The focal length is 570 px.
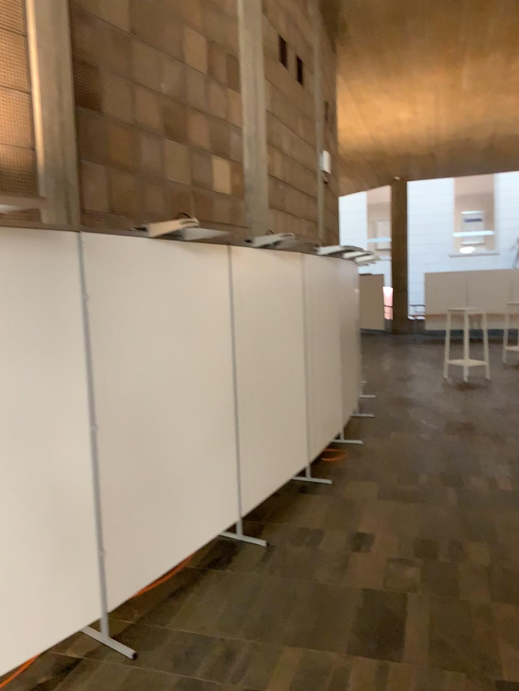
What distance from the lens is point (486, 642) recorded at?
8.49ft

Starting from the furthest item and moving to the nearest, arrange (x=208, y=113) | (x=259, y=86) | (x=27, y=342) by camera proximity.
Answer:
1. (x=259, y=86)
2. (x=208, y=113)
3. (x=27, y=342)

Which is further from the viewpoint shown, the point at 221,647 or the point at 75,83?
the point at 75,83

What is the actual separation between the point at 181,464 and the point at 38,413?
1.05 meters

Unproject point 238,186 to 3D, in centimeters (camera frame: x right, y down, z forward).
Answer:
(-15, -113, 425)

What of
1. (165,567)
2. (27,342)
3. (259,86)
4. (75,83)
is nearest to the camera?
(27,342)

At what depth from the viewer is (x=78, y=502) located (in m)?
2.60

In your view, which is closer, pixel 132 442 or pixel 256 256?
pixel 132 442

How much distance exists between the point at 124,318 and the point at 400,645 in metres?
1.99

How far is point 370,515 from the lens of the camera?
13.3ft

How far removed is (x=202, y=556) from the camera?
3.46m

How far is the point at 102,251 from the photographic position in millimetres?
2709

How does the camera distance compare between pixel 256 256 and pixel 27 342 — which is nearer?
pixel 27 342

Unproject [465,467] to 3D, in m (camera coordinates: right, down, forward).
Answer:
(1.74, 1.09, 4.83)

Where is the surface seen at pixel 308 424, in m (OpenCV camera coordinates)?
(0.43, 0.75, 4.98)

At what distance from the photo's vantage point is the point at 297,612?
2.89 m

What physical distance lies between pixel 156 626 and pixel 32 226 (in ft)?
6.50

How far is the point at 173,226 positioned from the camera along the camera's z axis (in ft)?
10.1

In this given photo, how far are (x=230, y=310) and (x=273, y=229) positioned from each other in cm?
134

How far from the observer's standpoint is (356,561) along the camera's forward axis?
11.2ft

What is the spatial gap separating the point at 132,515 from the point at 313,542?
133 centimetres

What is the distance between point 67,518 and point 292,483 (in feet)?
8.09

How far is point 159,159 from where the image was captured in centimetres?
344
